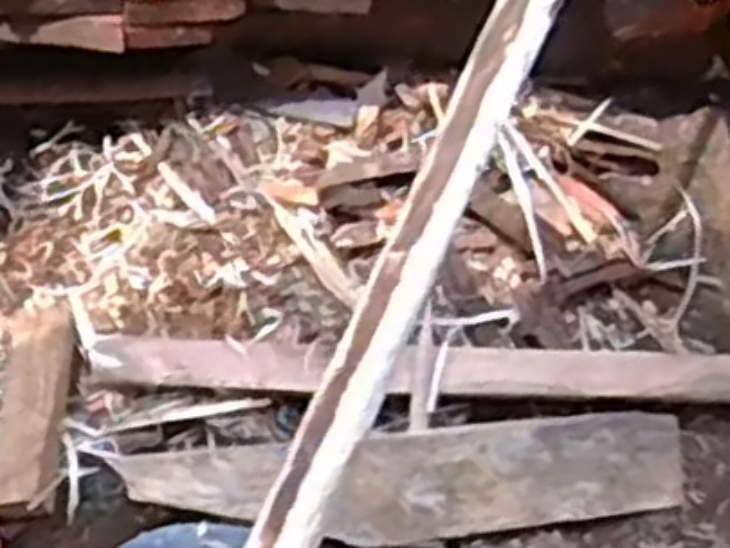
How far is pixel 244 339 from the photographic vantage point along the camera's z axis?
1273 millimetres

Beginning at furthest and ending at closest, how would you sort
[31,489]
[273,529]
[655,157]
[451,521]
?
[655,157] → [451,521] → [31,489] → [273,529]

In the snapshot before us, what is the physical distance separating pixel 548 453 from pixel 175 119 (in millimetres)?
542

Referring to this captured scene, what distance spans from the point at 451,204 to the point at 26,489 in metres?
0.77

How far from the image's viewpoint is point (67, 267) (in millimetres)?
1297

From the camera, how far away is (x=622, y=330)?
1435 mm

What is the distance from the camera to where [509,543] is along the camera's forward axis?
51.15 inches

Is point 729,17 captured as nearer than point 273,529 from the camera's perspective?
No

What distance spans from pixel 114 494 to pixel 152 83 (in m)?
0.46

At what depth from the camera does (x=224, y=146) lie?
131.9cm

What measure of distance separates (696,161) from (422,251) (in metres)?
1.05

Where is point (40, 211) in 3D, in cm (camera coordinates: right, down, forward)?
(-35.8, -6.9, 131.8)

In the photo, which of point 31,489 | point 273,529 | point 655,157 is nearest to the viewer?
point 273,529

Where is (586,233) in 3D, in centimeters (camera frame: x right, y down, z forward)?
(25.9, -4.7, 143.5)

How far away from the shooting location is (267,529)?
460mm

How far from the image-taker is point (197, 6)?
1171 millimetres

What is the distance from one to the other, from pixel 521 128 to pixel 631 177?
0.503 feet

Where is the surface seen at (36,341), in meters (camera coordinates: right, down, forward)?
(-0.337, 0.069, 1.225)

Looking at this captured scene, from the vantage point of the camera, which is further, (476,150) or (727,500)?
(727,500)

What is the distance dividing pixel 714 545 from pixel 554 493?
0.19m

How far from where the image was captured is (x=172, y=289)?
1.28 m

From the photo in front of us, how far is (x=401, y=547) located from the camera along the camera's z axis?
128.0 cm

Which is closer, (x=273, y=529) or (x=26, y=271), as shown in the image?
(x=273, y=529)
